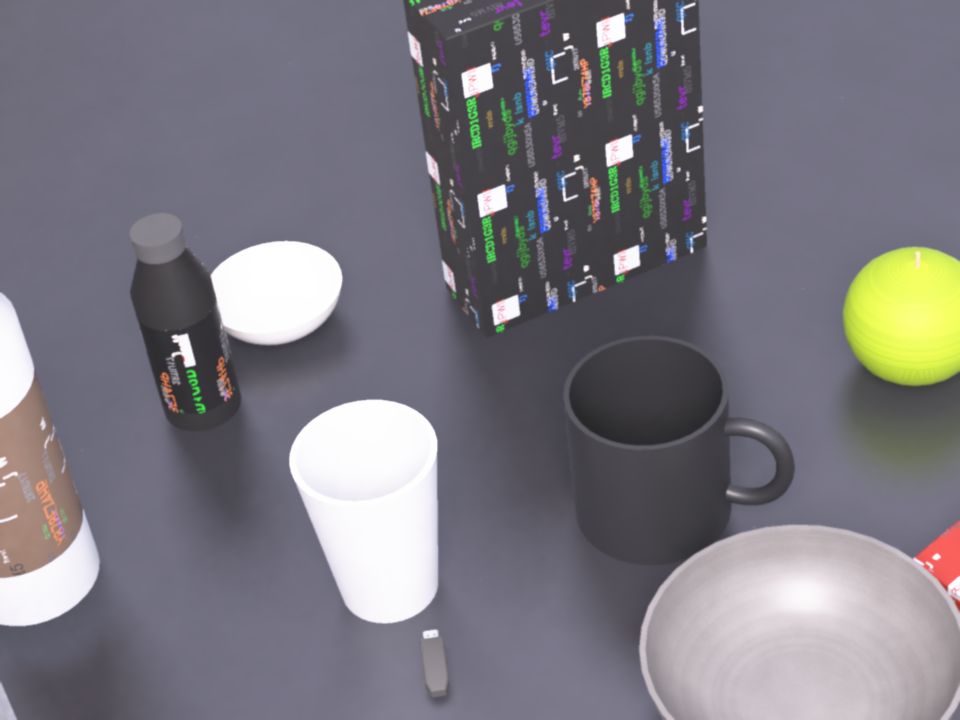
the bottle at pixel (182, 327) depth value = 1.174 metres.
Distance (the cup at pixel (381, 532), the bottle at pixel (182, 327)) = 0.209 metres.
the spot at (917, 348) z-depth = 1.148 metres.
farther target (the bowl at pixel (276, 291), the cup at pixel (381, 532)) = The bowl.
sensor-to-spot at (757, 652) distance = 1.057 metres.
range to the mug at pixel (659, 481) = 1.069 metres.
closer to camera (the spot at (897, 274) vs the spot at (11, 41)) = The spot at (897, 274).
